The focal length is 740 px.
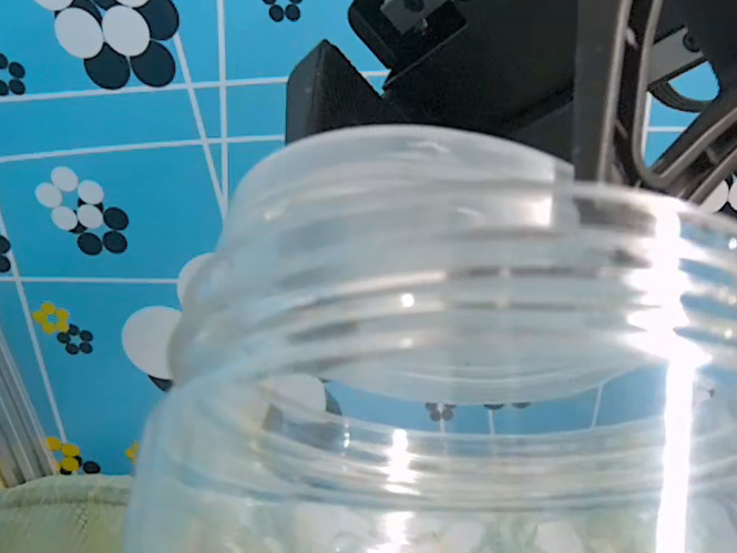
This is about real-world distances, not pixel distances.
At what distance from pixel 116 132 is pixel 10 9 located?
0.357 feet

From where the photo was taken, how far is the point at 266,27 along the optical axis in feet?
2.121

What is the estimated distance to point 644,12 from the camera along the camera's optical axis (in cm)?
11.8

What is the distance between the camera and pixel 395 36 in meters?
0.197

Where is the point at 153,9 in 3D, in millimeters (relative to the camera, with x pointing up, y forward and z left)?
(195, 648, 163)

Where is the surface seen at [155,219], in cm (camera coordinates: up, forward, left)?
(4.5, 72.0, 18.4)

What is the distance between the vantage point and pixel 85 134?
693 mm

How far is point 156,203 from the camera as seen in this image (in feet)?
2.342

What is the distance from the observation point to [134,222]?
723 mm

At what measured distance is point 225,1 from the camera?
2.105ft

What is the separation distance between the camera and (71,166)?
2.311ft

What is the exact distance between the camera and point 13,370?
2.578 feet

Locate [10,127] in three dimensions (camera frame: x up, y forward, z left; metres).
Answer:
(0.112, 0.694, 0.291)
